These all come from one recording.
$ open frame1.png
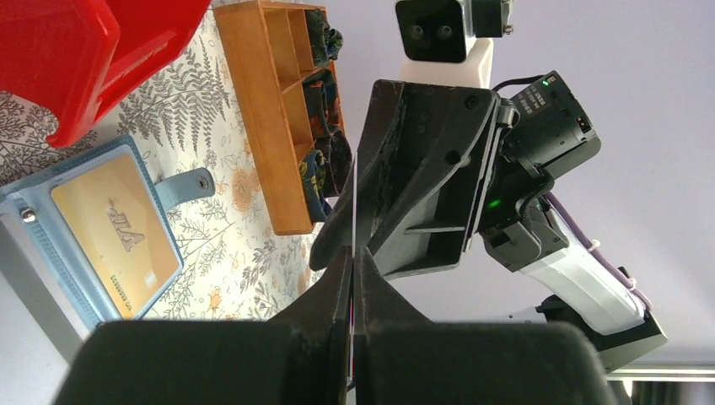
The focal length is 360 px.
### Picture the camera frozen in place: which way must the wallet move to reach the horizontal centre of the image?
Right.

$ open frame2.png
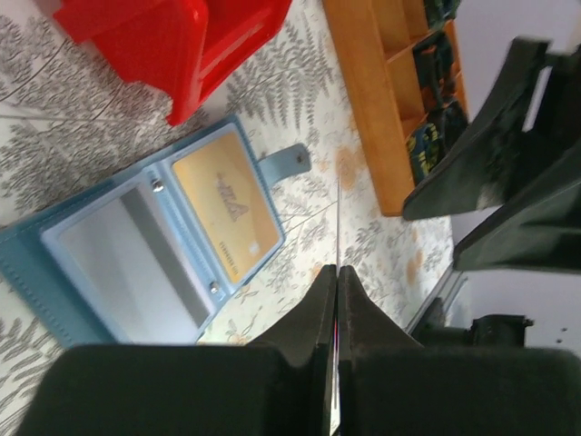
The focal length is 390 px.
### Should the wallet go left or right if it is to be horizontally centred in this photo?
Right.

